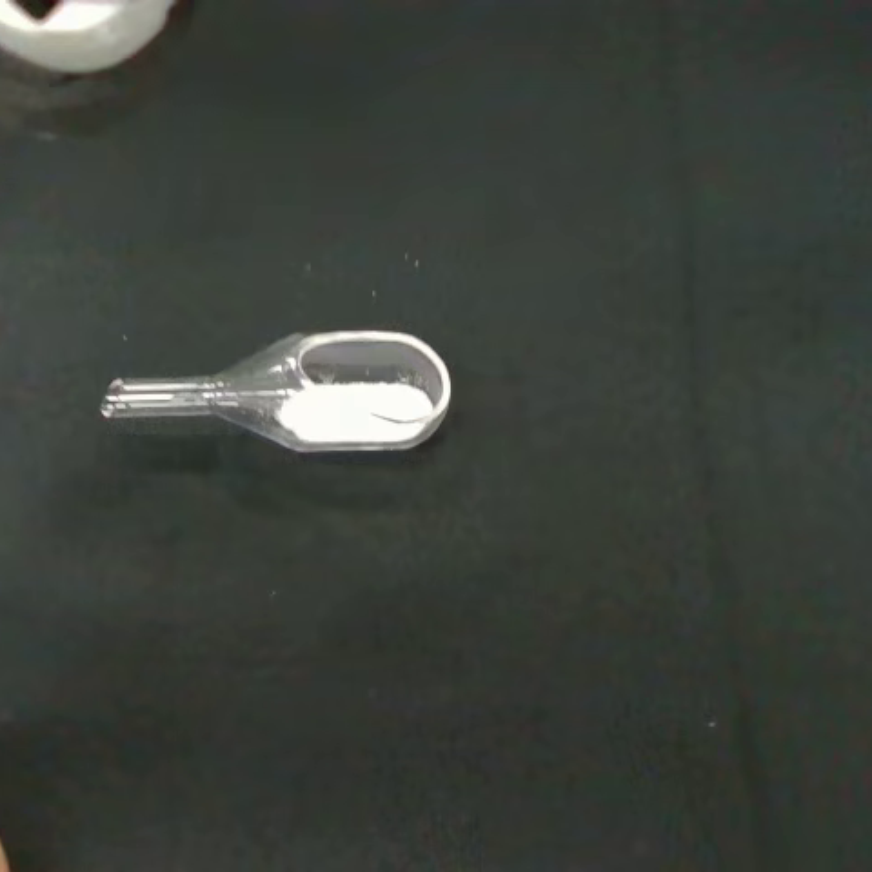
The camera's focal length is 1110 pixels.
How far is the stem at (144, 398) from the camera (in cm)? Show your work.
Actual size ~ 3.6 cm
Edge pixels: (103, 400), (214, 395)
Apparent size = sqrt((214 - 103)**2 + (400 - 395)**2) = 111 px
Distance = focal length * actual size / apparent size = 1110 * 3.6 / 111 = 36.0 cm
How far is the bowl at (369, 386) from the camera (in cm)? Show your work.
Actual size ~ 10.7 cm
Edge pixels: (104, 397), (451, 389)
Apparent size = sqrt((451 - 104)**2 + (397 - 389)**2) = 347 px
Distance = focal length * actual size / apparent size = 1110 * 10.7 / 347 = 34.2 cm
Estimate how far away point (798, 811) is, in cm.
27.4
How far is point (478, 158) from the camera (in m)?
0.396
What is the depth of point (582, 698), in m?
0.293
